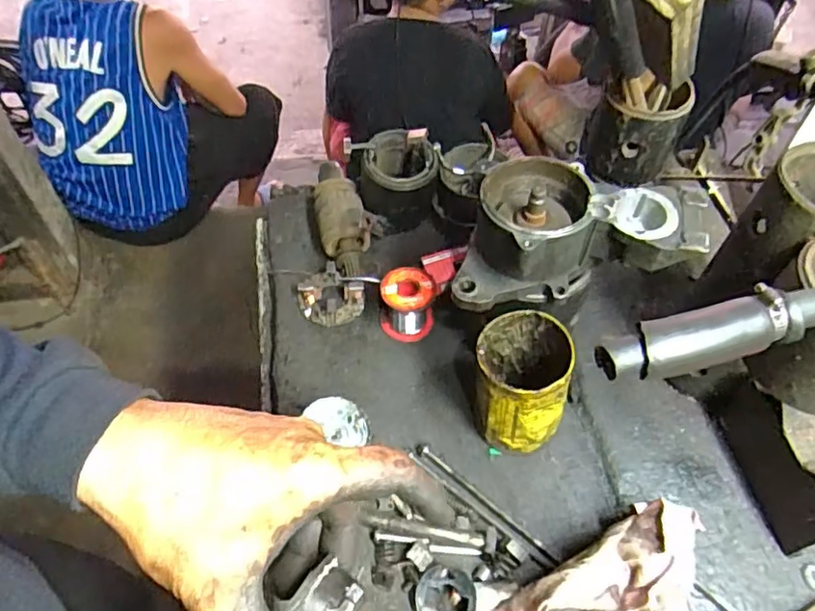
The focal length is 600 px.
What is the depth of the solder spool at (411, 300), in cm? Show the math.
Opposite edges: (408, 266), (408, 342)
Physical size ~ 7.6 cm
Size in pixels = 342 - 266 = 76 px
Distance = focal length * physical size / size in pixels = 600 * 7.6 / 76 = 60.0 cm
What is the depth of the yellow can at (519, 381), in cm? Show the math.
Opposite edges: (525, 310), (525, 452)
Physical size ~ 12.0 cm
Size in pixels = 452 - 310 = 142 px
Distance = focal length * physical size / size in pixels = 600 * 12.0 / 142 = 50.7 cm
